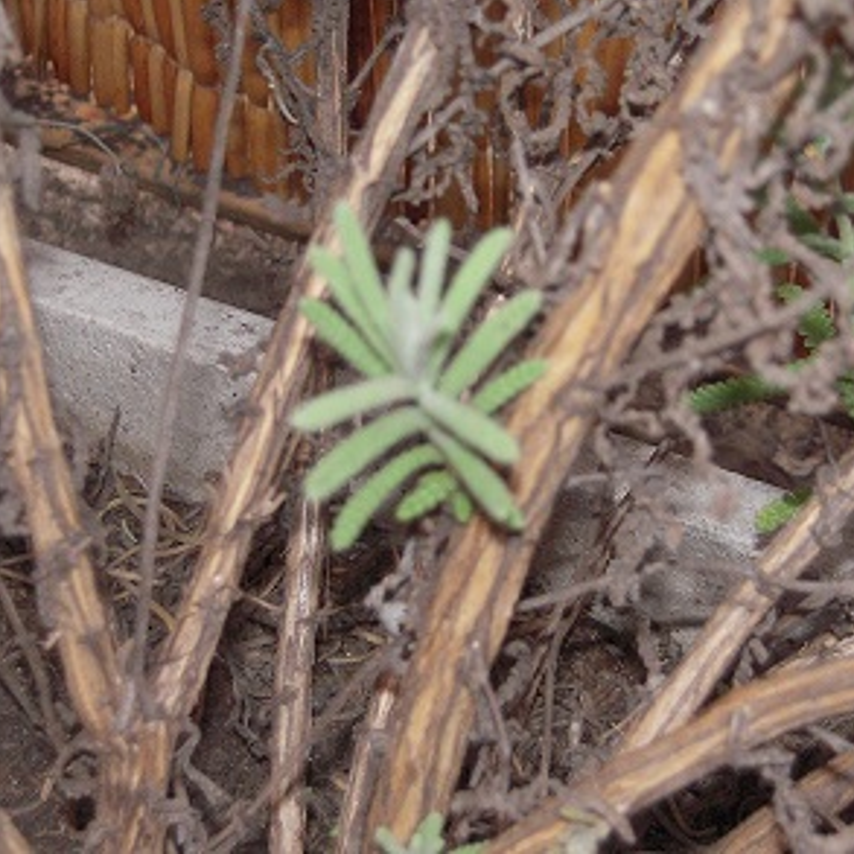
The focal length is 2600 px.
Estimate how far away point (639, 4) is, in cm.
40.5
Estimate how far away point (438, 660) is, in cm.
37.7
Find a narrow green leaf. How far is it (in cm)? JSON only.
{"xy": [359, 263], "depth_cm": 32.9}
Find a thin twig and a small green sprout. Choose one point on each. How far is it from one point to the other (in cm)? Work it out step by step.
Thin twig: pixel (16, 631), depth ≈ 46.5 cm
Small green sprout: pixel (415, 380), depth ≈ 32.8 cm
Difference across the image ≈ 9.2 cm
Depth difference = 46.5 - 32.8 = 13.7 cm
Distance = sqrt(difference across the image^2 + depth difference^2) = sqrt(9.2^2 + 13.7^2) = 16.5 cm
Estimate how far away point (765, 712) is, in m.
0.365
